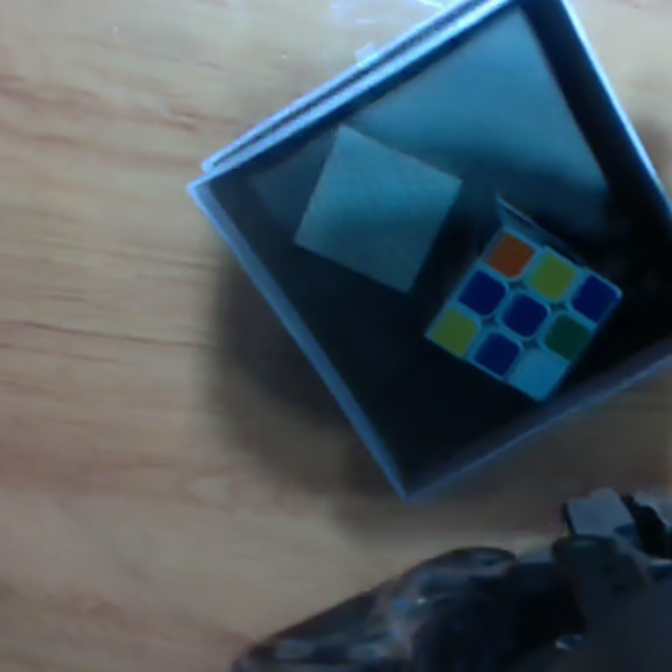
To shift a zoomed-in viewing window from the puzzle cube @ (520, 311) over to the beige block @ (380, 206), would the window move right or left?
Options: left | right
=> left
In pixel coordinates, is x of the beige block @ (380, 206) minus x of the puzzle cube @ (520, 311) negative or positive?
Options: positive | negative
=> negative
